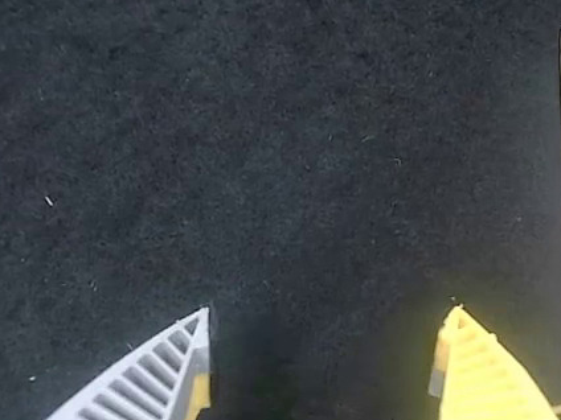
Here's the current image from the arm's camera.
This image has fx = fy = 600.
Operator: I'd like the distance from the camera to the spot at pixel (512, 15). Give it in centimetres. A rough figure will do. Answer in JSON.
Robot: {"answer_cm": 19}
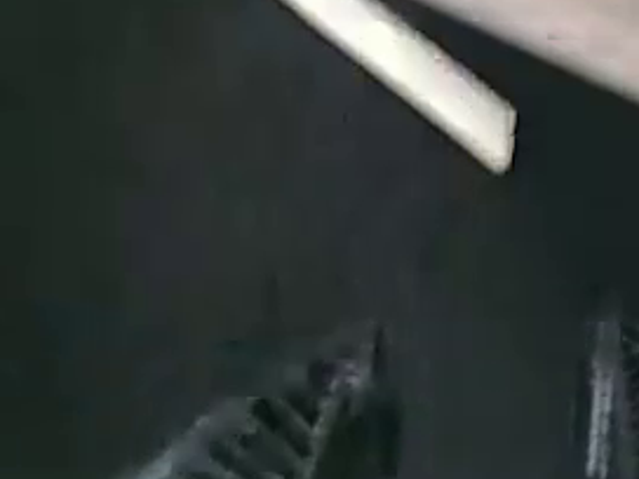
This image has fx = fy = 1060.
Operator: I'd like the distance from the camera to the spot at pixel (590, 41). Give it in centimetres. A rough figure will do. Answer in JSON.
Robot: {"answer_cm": 22}
